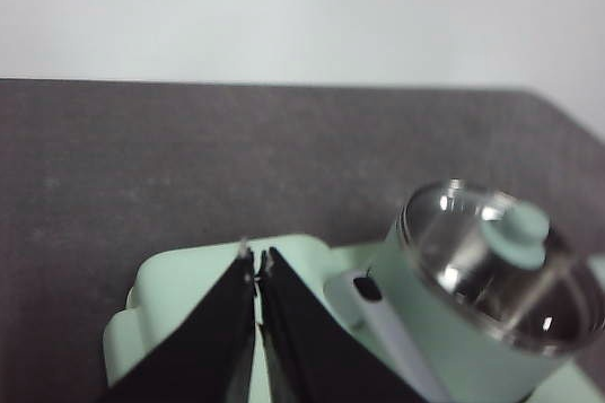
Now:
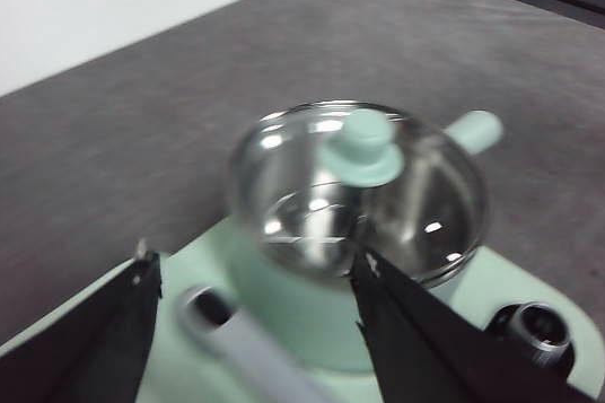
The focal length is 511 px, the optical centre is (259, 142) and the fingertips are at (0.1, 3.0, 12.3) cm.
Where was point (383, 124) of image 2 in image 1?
[542, 224]
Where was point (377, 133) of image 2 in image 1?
[536, 227]
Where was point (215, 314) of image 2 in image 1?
[368, 292]
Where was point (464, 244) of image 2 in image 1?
[571, 340]
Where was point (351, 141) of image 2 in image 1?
[515, 225]
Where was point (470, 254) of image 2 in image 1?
[565, 355]
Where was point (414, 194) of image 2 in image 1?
[533, 293]
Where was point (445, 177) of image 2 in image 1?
[567, 291]
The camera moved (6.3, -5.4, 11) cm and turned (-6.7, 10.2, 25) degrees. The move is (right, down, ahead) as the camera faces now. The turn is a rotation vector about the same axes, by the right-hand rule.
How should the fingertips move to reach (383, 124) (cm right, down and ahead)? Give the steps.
Match in image 1: (542, 224)
Lens distortion: small
Corrected for the turn = (542, 224) rotated by (6.7, -10.2, -25) degrees = (430, 63)
Parallax in y = 63 - 124 = -61 px
Pixels from centre = 63 - 142 = -79 px
Depth = (focal length * move down - pixels from centre * move ahead) / parallax = (511 * (-5.4) - (-79) * 11) / (-61) = (-2759.4 - (-869)) / (-61) = -1890.4 / (-61) = 31.0 cm
Right of the camera = (x - centre x) * depth / focal length = (383 - 259) * 31.0 / 511 = 7.5 cm
Down from the camera = (y - centre y) * depth / focal length = (124 - 142) * 31.0 / 511 = -1.1 cm
From the fingertips = (right, down, depth) - fingertips = (7.5, -1.1, 31.0) - (0.1, 3.0, 12.3) = (7.4, -4.1, 18.7) cm
Between the fingers? no
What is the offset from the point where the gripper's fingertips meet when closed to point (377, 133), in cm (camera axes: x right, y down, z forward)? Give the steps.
Match in image 1: (536, 227)
Lens distortion: small
Corrected for the turn = (536, 227) rotated by (6.7, -10.2, -25) degrees = (427, 68)
Parallax in y = 68 - 133 = -65 px
Pixels from centre = 68 - 142 = -74 px
Depth = (focal length * move down - pixels from centre * move ahead) / parallax = (511 * (-5.4) - (-74) * 11) / (-65) = (-2759.4 - (-814)) / (-65) = -1945.4 / (-65) = 29.9 cm
Right of the camera = (x - centre x) * depth / focal length = (377 - 259) * 29.9 / 511 = 6.9 cm
Down from the camera = (y - centre y) * depth / focal length = (133 - 142) * 29.9 / 511 = -0.5 cm
From the fingertips = (right, down, depth) - fingertips = (6.9, -0.5, 29.9) - (0.1, 3.0, 12.3) = (6.8, -3.5, 17.6) cm
Between the fingers? no
